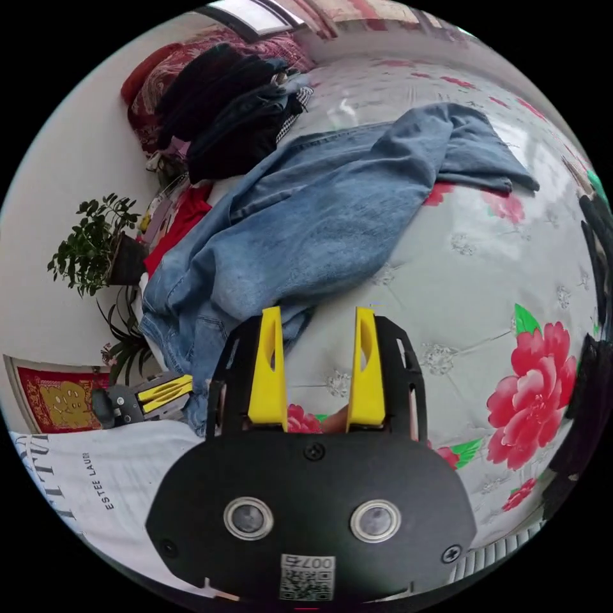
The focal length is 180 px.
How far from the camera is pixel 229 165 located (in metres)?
0.339

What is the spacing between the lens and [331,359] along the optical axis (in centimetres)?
20.3

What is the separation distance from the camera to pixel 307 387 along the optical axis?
209mm

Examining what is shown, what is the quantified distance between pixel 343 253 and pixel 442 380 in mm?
166

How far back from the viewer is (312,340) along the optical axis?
0.216 meters

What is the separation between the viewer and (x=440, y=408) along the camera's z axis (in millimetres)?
142

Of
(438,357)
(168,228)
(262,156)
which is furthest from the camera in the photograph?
(168,228)

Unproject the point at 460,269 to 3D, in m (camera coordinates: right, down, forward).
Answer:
(0.168, -0.047, 0.154)

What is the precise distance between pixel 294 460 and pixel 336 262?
0.522 ft

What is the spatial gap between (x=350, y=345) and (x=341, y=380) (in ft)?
0.139

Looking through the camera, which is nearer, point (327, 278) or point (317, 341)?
point (327, 278)

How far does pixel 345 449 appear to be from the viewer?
0.144ft

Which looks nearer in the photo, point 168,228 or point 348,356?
point 348,356

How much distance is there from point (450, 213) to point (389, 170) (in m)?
0.098

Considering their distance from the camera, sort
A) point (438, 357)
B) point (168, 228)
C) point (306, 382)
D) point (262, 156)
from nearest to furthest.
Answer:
point (438, 357) < point (306, 382) < point (262, 156) < point (168, 228)

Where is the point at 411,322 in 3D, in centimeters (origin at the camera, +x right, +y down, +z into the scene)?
(10.8, 1.1, 17.2)

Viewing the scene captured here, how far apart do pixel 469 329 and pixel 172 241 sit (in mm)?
675

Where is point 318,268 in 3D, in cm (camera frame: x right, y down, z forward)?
(1.0, -4.2, 17.0)

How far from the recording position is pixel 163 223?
0.551 metres

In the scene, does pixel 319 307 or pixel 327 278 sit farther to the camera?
pixel 319 307

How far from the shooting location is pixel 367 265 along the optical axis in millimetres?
172

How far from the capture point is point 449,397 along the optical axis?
14.0 centimetres
